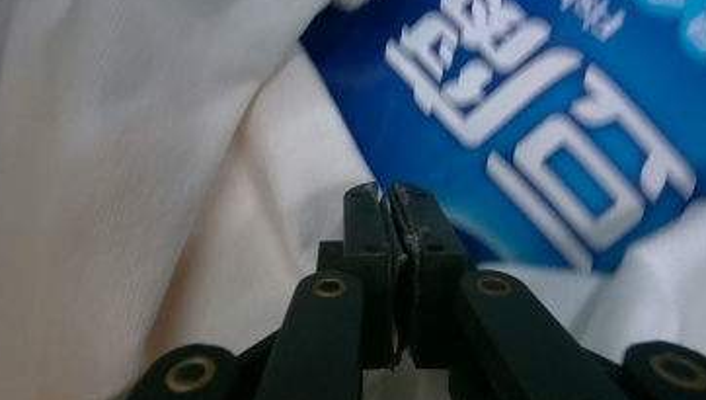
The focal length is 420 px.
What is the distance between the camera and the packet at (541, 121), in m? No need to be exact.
0.11 meters
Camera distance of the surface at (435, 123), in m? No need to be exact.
0.11 meters
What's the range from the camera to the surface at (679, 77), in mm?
102 millimeters
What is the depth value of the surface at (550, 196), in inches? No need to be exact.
4 inches
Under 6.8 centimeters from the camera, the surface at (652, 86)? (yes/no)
No
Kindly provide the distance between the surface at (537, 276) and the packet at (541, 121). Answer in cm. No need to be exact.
4 centimeters
